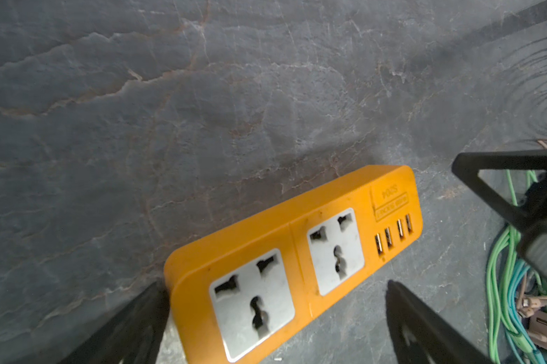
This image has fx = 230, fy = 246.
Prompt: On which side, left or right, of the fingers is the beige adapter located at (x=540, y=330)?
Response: From what I can see, right.

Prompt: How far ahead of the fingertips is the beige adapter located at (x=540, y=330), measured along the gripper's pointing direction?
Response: Looks like 11.5 cm.

